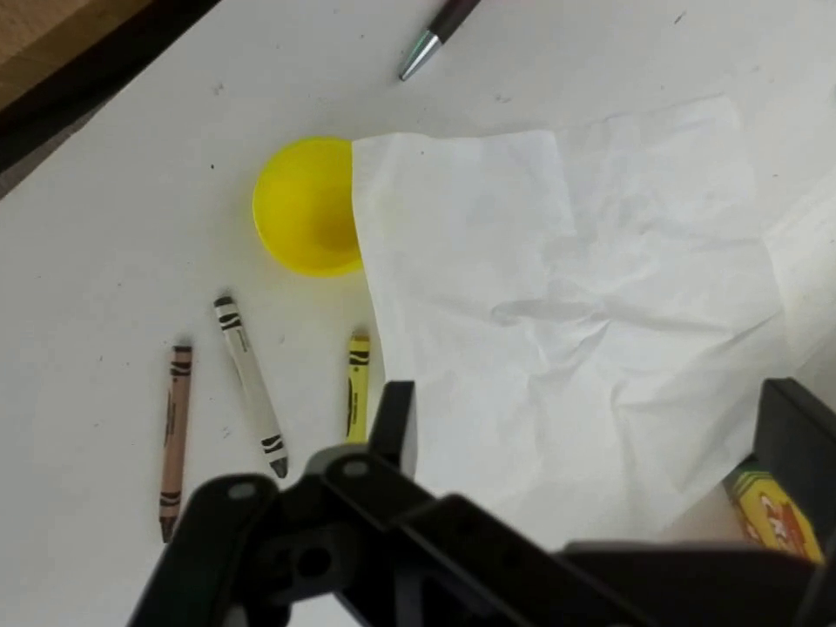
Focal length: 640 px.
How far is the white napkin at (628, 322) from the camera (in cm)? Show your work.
Physical size ≈ 18.7 cm
Edges: (381, 351), (780, 305)
Apparent size = √((780 - 381)² + (351 - 305)²) = 402 px
Distance = focal length · physical size / apparent size = 640 · 18.7 / 402 = 29.8 cm
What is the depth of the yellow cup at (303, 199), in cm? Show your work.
Physical size ≈ 5.8 cm
Edges: (299, 140), (310, 276)
Apparent size = √((310 - 299)² + (276 - 140)²) = 136 px
Distance = focal length · physical size / apparent size = 640 · 5.8 / 136 = 27.3 cm
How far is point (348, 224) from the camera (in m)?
0.30
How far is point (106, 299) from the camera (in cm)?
30.6
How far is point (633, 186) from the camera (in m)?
0.30
